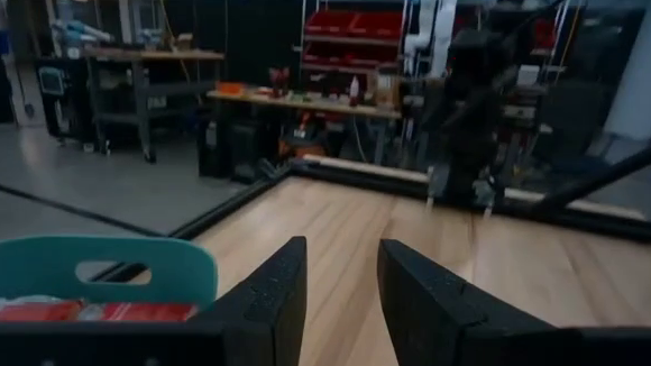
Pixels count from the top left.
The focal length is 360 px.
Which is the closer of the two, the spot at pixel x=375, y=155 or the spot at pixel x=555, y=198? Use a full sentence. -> Between the spot at pixel x=375, y=155 and the spot at pixel x=555, y=198, the one more in the foreground is the spot at pixel x=555, y=198.
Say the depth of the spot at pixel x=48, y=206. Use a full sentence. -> The distance from the camera to the spot at pixel x=48, y=206 is 233 centimetres.
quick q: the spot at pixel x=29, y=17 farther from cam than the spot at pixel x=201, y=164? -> yes
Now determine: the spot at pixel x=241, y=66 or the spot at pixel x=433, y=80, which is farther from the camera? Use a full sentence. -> For the spot at pixel x=241, y=66 versus the spot at pixel x=433, y=80, the deeper object is the spot at pixel x=241, y=66.
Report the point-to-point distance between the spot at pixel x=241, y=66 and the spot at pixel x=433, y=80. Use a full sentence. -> Measured point to point, the spot at pixel x=241, y=66 and the spot at pixel x=433, y=80 are 416 centimetres apart.
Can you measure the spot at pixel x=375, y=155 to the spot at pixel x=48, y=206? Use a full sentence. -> A string stretched from the spot at pixel x=375, y=155 to the spot at pixel x=48, y=206 would measure 250 centimetres.
